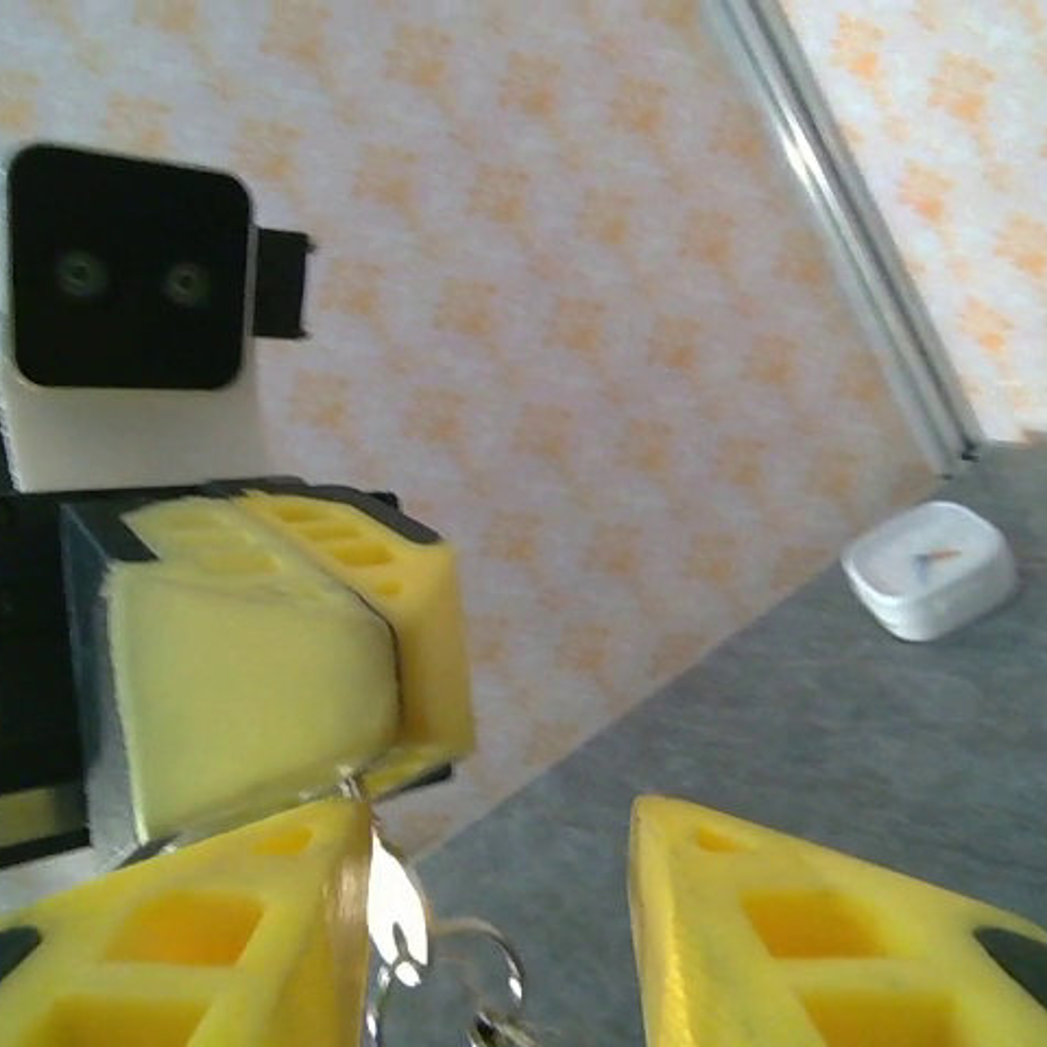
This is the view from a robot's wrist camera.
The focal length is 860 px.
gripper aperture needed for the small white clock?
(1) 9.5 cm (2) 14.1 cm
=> 1
